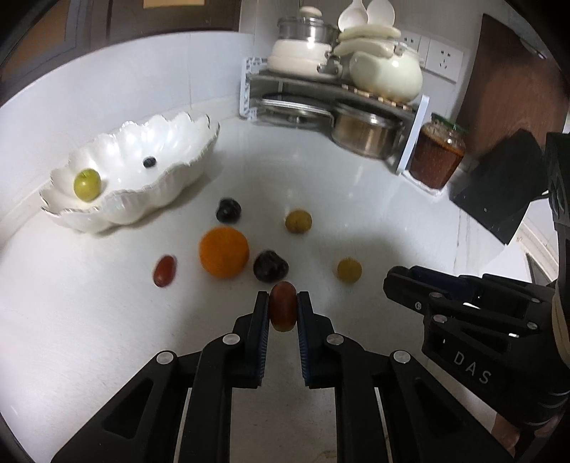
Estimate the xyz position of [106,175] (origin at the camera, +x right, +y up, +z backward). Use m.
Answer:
(-0.303, 0.114, -0.274)

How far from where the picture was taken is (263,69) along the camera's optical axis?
0.406 meters

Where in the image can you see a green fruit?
(86, 184)

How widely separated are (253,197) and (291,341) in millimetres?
180

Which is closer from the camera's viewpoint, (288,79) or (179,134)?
(179,134)

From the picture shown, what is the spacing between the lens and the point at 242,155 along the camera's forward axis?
1.141 ft

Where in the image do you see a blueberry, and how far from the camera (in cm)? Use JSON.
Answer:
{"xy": [150, 162], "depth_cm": 28.8}

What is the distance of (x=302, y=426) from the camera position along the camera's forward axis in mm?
112

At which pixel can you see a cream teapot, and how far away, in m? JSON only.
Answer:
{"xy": [387, 73], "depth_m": 0.272}

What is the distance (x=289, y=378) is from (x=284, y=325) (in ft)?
0.197

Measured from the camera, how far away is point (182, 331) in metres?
0.150

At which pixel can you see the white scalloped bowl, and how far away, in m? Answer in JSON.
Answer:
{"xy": [178, 178], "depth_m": 0.199}

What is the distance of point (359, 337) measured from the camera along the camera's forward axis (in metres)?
0.162

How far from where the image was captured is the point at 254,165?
12.93 inches

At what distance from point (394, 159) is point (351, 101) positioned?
16.2cm

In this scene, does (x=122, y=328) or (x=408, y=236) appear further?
(x=408, y=236)

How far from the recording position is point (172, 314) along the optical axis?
0.521 feet

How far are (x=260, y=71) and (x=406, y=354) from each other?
1.856 feet

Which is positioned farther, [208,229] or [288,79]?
[288,79]

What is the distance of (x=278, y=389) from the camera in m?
0.130

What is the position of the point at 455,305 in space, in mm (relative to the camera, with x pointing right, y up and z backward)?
(83, -30, -77)

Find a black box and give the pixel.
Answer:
(499, 185)

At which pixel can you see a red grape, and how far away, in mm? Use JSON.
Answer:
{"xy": [282, 311], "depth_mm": 112}
